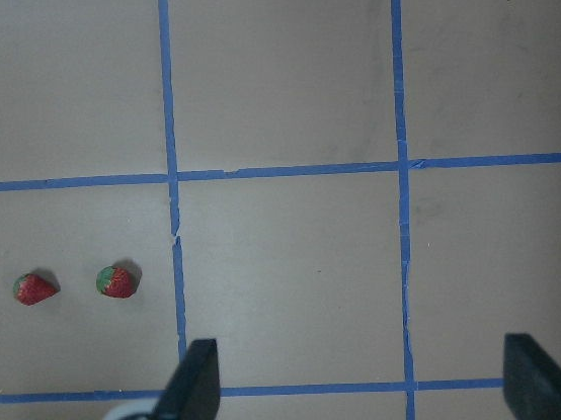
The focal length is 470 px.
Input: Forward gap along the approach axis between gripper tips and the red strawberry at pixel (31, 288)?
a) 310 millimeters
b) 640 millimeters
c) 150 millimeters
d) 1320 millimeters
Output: a)
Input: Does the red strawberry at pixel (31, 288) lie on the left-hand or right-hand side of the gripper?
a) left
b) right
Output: a)
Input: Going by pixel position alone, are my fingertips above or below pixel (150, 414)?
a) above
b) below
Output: a)
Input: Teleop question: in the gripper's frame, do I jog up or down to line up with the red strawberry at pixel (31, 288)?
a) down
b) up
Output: a)
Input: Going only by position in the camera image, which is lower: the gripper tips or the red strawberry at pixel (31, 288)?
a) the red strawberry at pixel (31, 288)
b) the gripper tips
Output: b)
